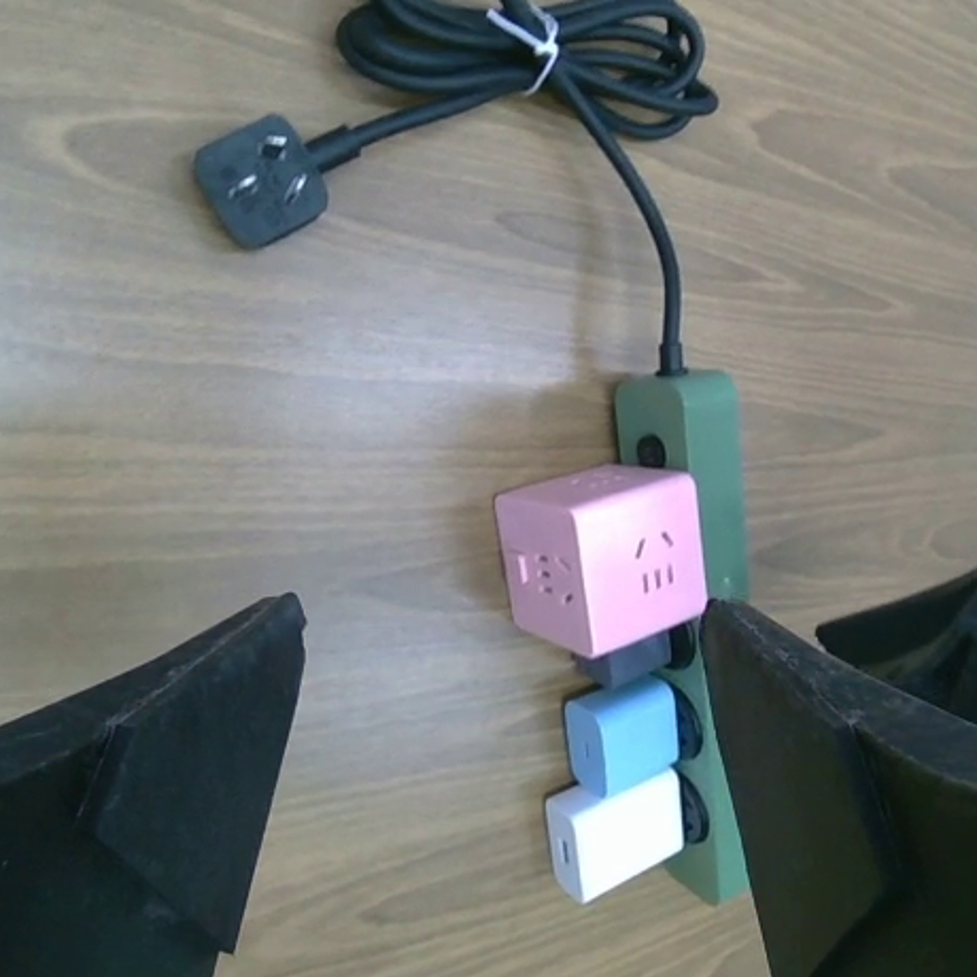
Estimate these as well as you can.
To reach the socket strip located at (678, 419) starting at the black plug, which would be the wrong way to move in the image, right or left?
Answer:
left
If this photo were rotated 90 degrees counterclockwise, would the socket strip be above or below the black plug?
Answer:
above
